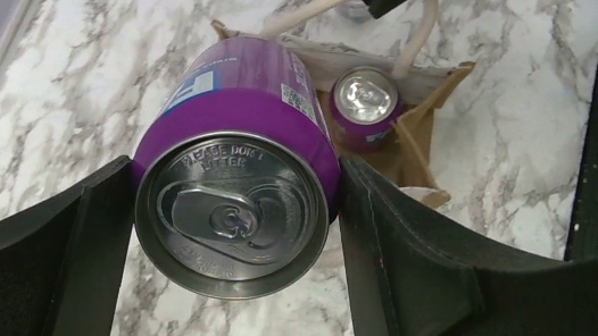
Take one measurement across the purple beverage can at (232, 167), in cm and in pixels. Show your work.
Physical size ≈ 5.9 cm
Endpoints: (135, 171), (338, 164)
Apparent size = √((338 - 135)² + (171 - 164)²) = 203 px
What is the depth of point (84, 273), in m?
0.102
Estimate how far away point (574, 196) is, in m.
0.447
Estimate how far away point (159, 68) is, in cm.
57.1
